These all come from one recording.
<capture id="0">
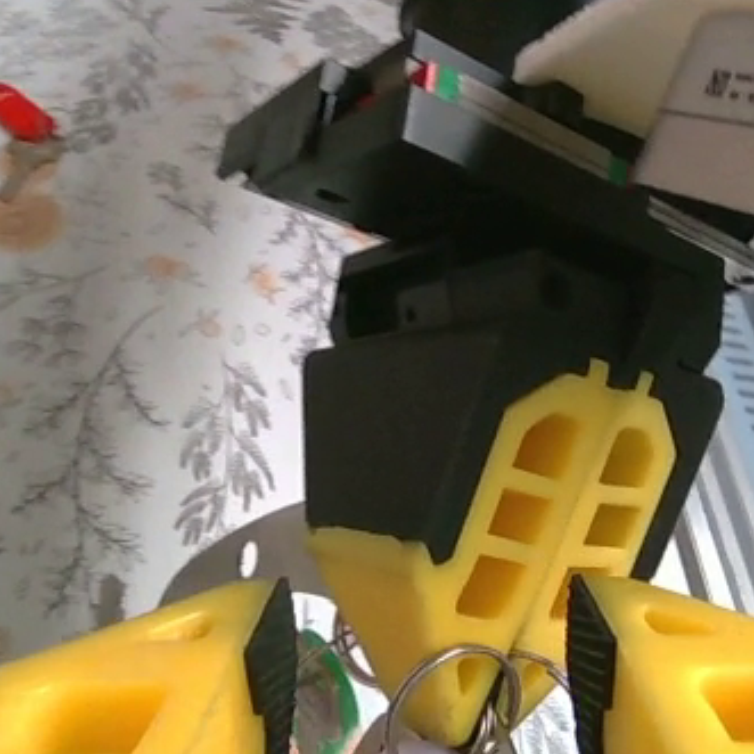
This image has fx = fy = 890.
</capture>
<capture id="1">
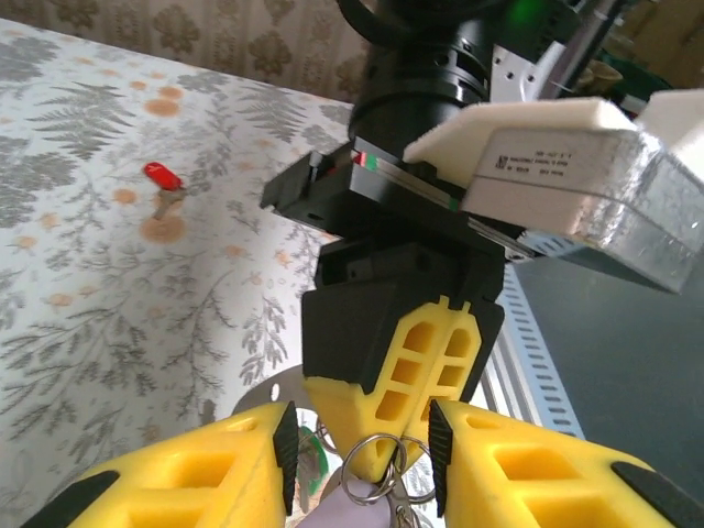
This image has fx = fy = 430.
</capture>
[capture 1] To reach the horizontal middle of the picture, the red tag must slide right.
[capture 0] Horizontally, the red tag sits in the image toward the left.
